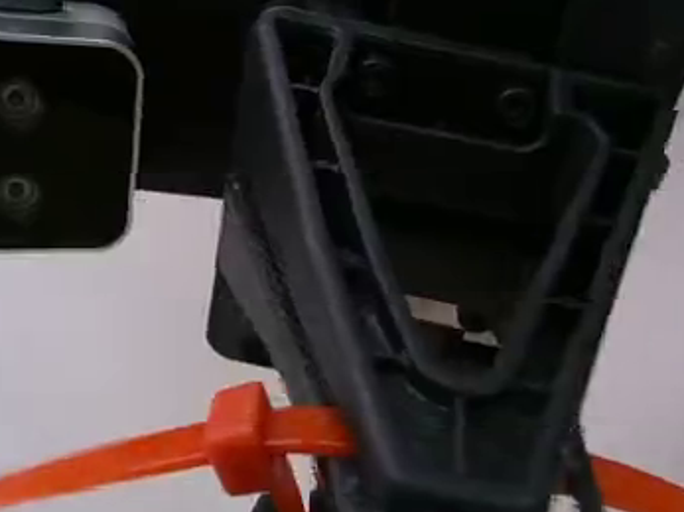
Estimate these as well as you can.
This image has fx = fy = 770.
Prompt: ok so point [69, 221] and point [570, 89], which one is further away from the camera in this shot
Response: point [69, 221]

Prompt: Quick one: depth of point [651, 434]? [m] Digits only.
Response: 0.614

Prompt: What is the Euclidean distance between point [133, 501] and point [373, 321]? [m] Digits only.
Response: 0.582

